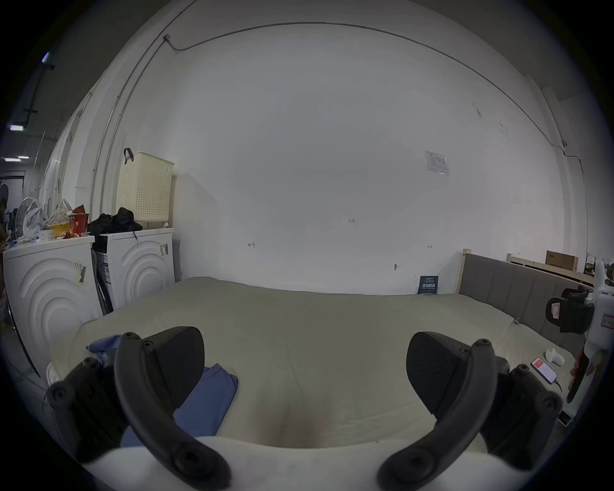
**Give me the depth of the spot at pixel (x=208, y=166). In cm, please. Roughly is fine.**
112 centimetres

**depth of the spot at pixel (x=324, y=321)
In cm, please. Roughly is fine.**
74 centimetres

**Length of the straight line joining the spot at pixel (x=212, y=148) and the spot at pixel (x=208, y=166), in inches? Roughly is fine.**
6 inches

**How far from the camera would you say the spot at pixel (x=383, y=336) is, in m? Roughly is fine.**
0.61 metres

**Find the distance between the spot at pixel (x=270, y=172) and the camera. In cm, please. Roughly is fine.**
110 centimetres

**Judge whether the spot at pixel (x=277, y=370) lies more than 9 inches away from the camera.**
Yep

